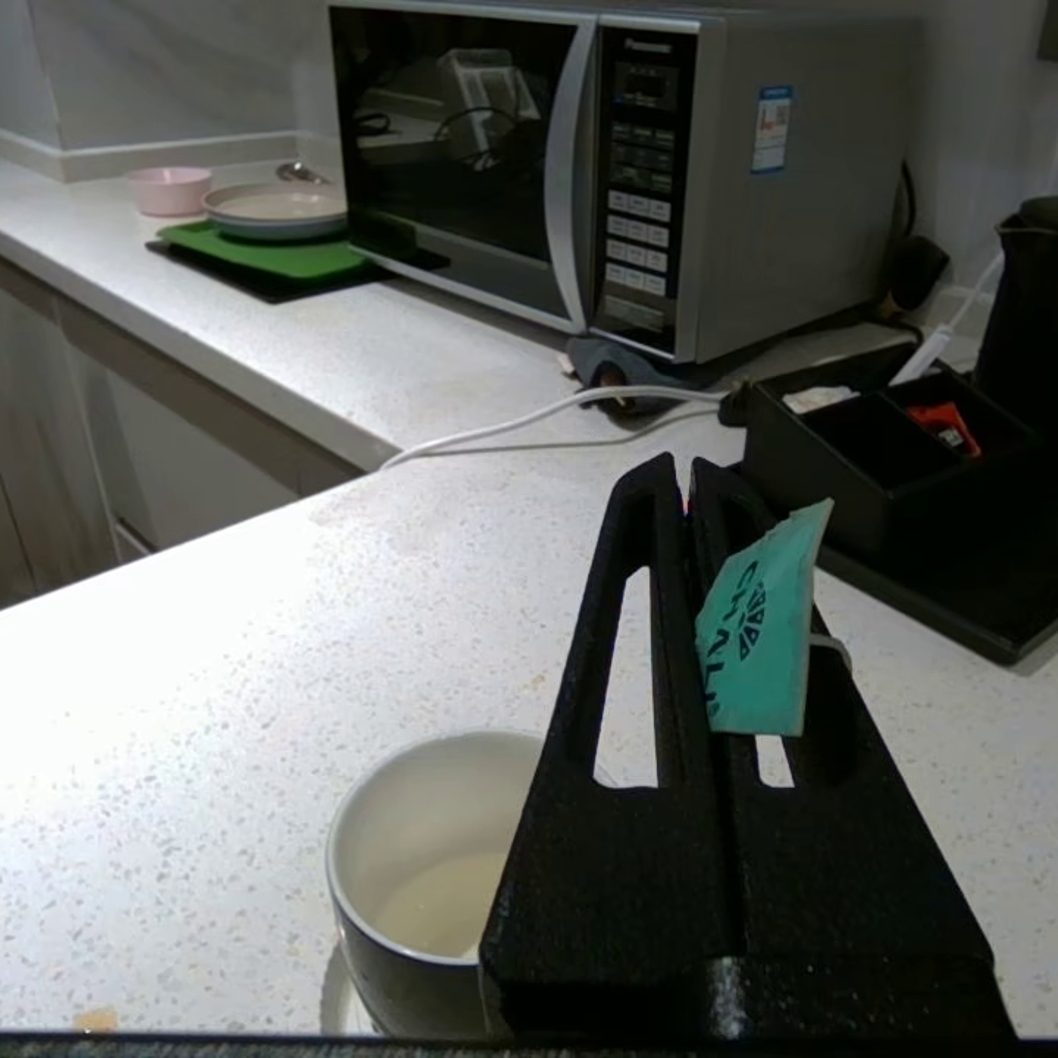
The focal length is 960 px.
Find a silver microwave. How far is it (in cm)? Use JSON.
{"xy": [622, 159], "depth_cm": 75.7}
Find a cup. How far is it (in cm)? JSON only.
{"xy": [419, 839], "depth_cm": 32.7}
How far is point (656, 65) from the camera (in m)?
0.71
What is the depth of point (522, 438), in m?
0.74
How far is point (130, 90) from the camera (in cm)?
146.1
